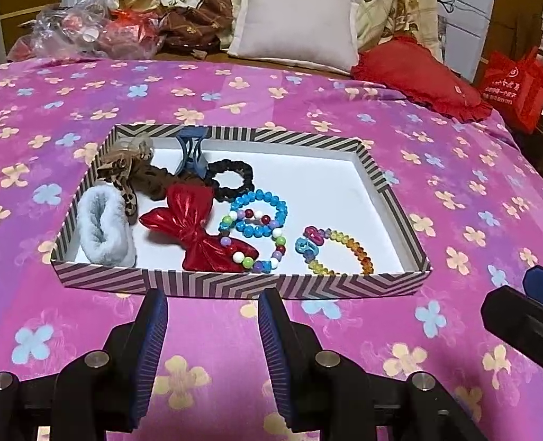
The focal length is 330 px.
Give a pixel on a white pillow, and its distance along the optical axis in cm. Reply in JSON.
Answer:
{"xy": [293, 20], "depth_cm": 86.0}

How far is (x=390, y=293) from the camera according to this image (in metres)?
0.283

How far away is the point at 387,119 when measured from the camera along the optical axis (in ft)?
1.989

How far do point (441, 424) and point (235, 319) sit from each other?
208mm

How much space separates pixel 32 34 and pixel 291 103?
0.723 metres

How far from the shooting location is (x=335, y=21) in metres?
0.894

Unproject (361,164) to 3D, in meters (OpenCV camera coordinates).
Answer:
(0.122, -0.073, 0.420)

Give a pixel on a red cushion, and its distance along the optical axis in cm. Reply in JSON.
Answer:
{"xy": [421, 81], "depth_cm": 75.1}

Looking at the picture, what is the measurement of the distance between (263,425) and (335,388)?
0.158 m

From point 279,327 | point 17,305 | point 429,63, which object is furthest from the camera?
point 429,63

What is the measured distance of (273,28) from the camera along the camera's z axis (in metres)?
0.856

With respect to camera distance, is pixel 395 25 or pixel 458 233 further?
pixel 395 25

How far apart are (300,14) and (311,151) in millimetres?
699

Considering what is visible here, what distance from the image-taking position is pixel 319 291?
0.862 ft

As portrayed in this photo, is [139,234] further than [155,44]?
No

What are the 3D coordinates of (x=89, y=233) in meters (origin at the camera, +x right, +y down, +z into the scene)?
(-0.142, 0.011, 0.226)

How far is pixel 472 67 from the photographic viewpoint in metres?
1.145

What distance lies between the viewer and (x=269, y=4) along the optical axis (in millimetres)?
864

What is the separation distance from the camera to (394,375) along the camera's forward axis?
23.2 centimetres
